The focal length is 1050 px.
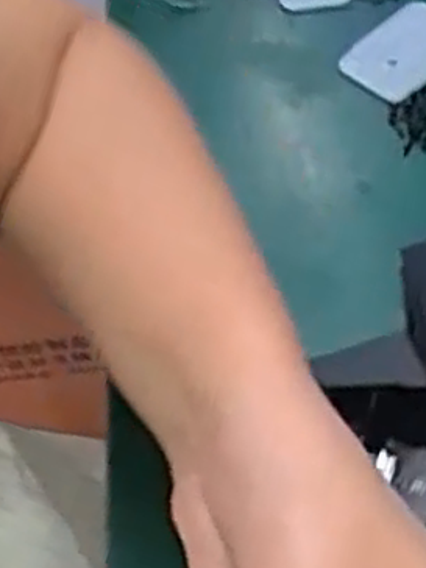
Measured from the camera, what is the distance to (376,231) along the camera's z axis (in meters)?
0.487

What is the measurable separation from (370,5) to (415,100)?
8.1 centimetres

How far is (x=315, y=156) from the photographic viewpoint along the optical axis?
52.6cm

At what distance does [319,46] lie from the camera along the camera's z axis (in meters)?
0.567

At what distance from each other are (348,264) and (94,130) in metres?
0.185

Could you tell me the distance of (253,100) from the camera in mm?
556

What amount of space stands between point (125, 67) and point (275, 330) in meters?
0.130

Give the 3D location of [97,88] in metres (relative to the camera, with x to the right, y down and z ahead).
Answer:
(-0.038, -0.065, 0.351)

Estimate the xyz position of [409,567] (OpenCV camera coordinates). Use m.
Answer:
(0.043, 0.061, 0.233)

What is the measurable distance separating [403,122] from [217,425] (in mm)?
305

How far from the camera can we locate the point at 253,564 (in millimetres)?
241

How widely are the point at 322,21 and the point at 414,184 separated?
0.134 m

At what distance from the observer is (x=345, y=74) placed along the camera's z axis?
550 mm

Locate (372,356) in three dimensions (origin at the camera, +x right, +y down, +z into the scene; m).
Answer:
(0.062, 0.028, 0.414)

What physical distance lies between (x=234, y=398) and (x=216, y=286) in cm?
3.8

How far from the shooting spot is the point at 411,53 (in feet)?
1.790

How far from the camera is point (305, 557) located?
229mm

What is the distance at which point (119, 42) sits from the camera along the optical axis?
378 millimetres

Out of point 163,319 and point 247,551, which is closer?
point 247,551
